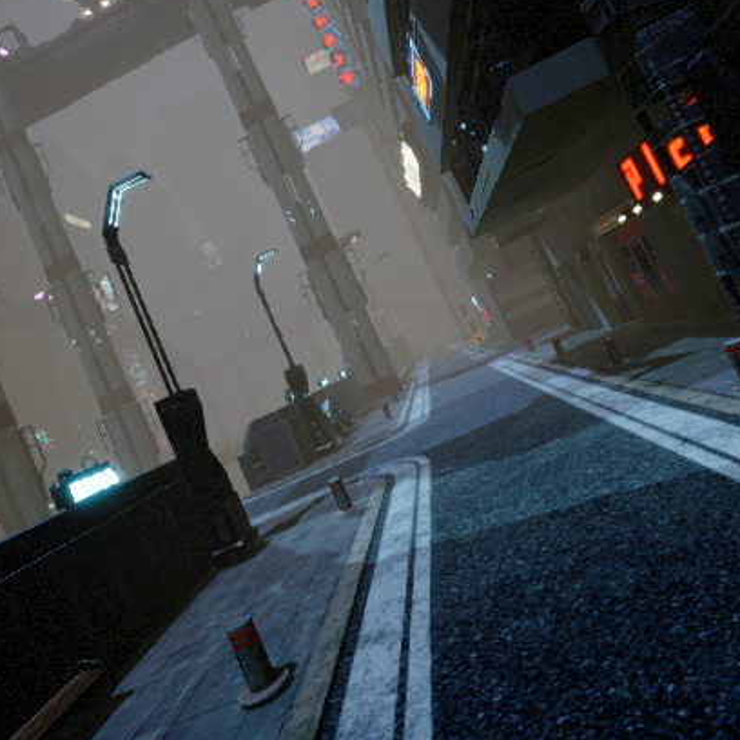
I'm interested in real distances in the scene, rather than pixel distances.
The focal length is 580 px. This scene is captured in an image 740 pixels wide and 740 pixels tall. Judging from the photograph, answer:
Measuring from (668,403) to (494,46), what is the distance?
215 inches

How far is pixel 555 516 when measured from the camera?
6036 millimetres

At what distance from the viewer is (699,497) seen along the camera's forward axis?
5.10 metres

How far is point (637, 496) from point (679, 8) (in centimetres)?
475

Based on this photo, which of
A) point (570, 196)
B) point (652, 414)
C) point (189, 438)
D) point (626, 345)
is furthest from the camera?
point (570, 196)

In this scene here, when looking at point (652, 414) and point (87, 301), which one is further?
point (87, 301)

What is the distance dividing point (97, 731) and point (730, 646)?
5.51 m

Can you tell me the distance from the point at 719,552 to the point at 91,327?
1459 inches

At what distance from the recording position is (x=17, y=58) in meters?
36.3

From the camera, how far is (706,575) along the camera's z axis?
4006 mm

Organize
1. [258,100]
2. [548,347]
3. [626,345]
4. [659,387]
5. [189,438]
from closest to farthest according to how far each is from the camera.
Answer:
[659,387], [189,438], [626,345], [548,347], [258,100]

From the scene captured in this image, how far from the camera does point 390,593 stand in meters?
5.92

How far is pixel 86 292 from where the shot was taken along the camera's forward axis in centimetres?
3517

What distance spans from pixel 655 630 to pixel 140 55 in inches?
1840

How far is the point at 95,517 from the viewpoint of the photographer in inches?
319

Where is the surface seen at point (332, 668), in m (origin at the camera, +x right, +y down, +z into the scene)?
(-0.31, 2.39, 4.90)

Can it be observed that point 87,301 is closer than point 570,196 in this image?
No

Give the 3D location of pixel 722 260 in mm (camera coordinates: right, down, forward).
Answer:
(3506, -1116, 5916)

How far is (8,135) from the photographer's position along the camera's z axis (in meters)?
35.0

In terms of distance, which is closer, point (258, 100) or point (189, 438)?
point (189, 438)

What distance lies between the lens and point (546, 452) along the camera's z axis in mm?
8371

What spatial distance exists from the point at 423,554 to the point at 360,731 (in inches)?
107

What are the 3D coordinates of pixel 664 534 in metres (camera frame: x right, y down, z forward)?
(2.28, 1.25, 4.76)
